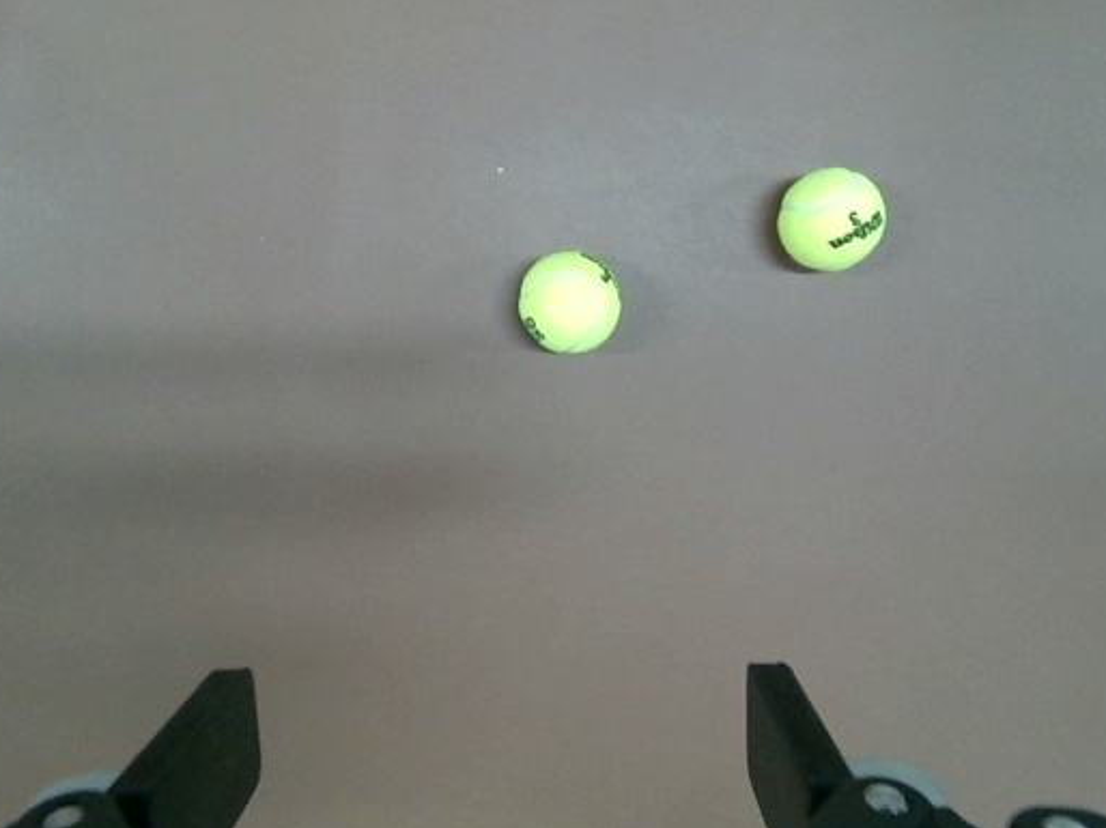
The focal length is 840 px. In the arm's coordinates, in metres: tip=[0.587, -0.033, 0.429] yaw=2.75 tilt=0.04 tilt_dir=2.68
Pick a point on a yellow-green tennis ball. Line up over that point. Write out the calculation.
Yellow-green tennis ball: pixel (833, 218)
Where the gripper would land: (512, 389)
Offset right in the image ≈ 0.210 m
Offset up in the image ≈ 0.114 m
Image right, in the arm's axes = (cos(yaw), sin(yaw)) = (cos(2.75), sin(2.75)) = (-0.924, 0.382)
Image up, in the arm's axes = (-sin(yaw), cos(yaw)) = (-0.382, -0.924)
Move = offset right · image right + offset up · image up = 0.210 · (-0.924, 0.382) + 0.114 · (-0.382, -0.924) = (-0.238, -0.025) m
New position = tip + move = (0.587, -0.033) + (-0.238, -0.025) = (0.349, -0.058) m
Length of the move = √((-0.238)² + (-0.025)²) = 0.239 m
Lined up already (within 0.02 m)? 0.239 ≥ 0.02, so no
